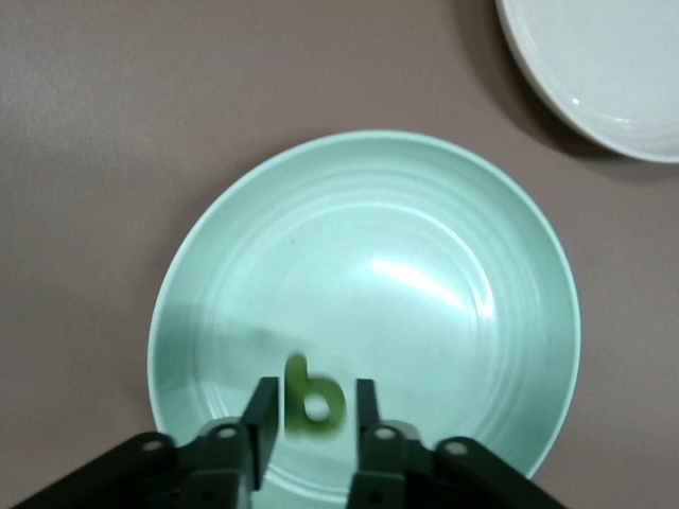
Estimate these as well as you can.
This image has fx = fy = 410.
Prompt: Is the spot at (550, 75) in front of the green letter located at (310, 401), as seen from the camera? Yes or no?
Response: no

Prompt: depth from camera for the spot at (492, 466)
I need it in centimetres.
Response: Maybe 10.2 cm.

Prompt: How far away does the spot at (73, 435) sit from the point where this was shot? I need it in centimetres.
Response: Around 18.8 cm.

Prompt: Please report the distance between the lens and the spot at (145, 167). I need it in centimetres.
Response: Looks like 18.5 cm.

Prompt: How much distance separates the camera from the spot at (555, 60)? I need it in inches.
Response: Close to 8.3 in.

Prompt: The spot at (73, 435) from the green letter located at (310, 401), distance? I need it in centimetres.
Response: Around 11.9 cm, point to point.

